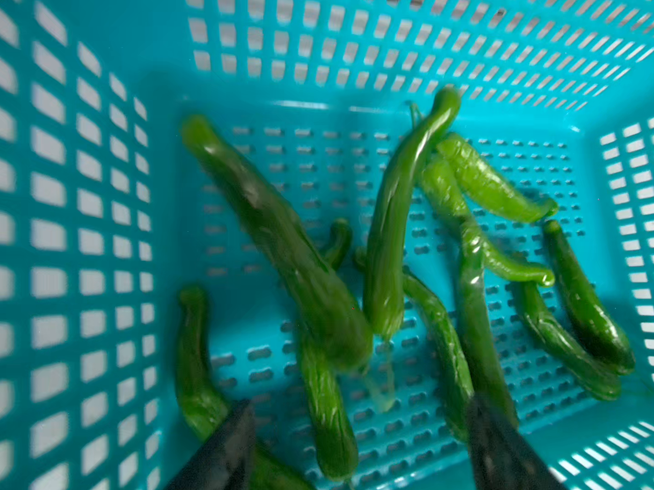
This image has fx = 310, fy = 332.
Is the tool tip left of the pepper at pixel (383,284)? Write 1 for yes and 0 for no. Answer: 1
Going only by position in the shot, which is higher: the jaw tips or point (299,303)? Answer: point (299,303)
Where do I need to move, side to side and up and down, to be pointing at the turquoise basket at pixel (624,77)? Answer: 17.1cm right; 8.5cm up
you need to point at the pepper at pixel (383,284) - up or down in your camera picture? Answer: up
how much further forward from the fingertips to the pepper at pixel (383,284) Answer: about 4.2cm
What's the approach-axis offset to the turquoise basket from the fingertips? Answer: about 15.4cm
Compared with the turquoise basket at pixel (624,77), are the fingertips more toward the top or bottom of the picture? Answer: bottom
